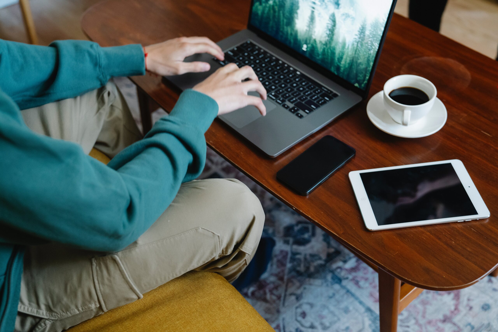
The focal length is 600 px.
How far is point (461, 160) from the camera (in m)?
0.981
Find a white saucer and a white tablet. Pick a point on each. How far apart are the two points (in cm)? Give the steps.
White saucer: at (402, 130), depth ≈ 100.8 cm
White tablet: at (417, 195), depth ≈ 92.2 cm
Gap in the image plane ≈ 10.5 cm
Depth gap = 100.8 - 92.2 = 8.6 cm
Straight-line distance = sqrt(gap in the image plane^2 + depth gap^2) = sqrt(10.5^2 + 8.6^2) = 13.6 cm
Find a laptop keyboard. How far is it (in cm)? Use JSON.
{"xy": [281, 79], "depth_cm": 111.6}
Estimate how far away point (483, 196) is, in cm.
92.6
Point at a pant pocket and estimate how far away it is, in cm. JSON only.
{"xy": [169, 257], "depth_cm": 93.5}
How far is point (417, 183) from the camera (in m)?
0.939
